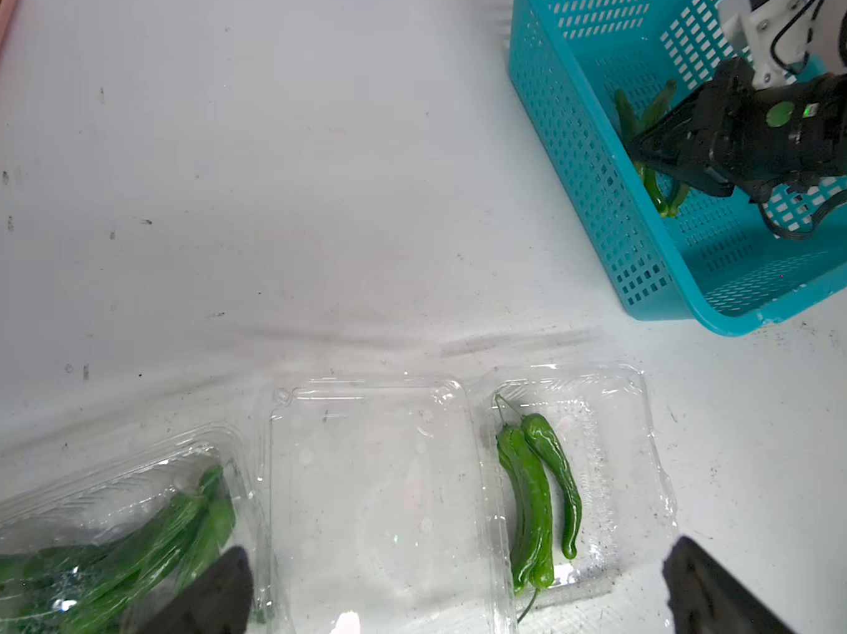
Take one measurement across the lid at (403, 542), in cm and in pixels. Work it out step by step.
True size ≈ 14.9 cm
Edges: (272, 544), (487, 541)
Size in pixels = √((487 - 272)² + (544 - 541)²) = 215 px
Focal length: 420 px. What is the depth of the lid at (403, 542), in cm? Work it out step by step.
Depth = focal length · true size / size in pixels = 420 · 14.9 / 215 = 29.1 cm
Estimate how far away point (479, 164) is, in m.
0.396
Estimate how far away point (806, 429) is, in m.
0.399
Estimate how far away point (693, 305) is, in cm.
27.6
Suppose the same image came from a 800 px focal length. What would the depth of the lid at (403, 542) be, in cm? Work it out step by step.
Depth = focal length · true size / size in pixels = 800 · 14.9 / 215 = 55.4 cm
